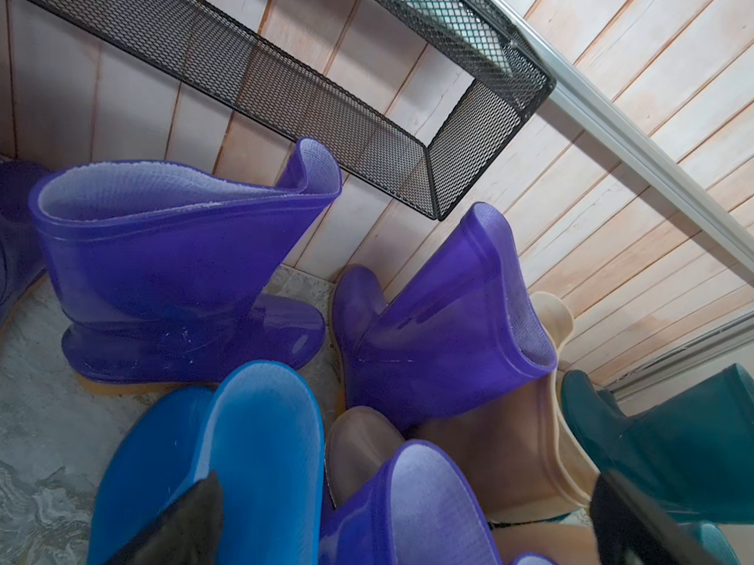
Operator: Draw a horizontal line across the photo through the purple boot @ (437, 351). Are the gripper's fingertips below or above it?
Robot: Below.
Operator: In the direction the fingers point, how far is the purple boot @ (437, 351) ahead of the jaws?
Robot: 198mm.
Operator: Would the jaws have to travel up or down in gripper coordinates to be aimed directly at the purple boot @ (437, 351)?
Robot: Down.
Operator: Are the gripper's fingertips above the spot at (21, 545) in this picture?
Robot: Yes.
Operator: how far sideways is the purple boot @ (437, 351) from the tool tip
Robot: Right by 26mm.
